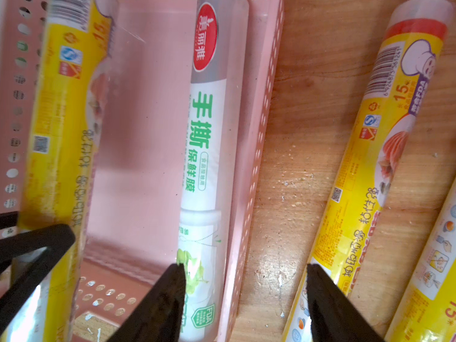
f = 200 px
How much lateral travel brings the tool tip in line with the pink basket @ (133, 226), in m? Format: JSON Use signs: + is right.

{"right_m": -0.146}

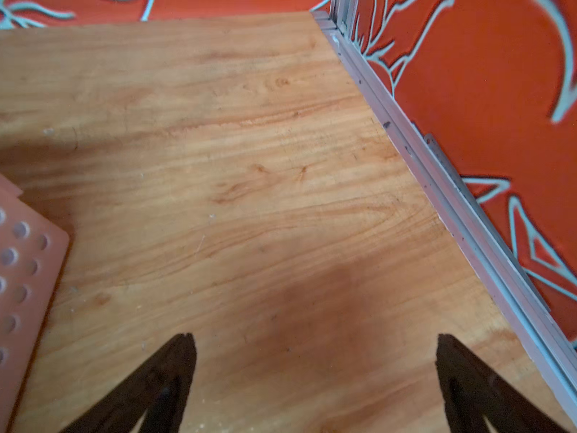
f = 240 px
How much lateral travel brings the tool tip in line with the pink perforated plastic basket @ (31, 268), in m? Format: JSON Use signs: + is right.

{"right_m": -0.171}

